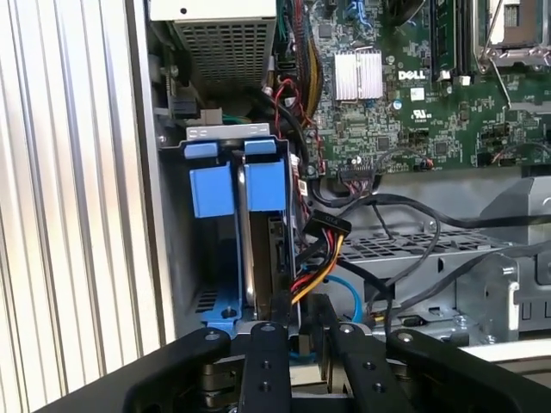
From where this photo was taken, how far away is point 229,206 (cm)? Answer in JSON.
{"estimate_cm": 18.5}
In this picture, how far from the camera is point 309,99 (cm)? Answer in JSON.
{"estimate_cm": 25.9}
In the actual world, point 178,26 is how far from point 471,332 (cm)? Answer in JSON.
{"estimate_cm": 25.8}
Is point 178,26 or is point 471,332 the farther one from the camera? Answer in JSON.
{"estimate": "point 471,332"}
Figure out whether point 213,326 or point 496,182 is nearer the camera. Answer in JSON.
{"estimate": "point 213,326"}
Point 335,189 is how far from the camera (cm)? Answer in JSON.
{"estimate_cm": 33.2}
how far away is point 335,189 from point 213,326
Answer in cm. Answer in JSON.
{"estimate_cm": 18.1}
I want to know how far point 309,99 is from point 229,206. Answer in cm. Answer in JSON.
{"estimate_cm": 12.2}
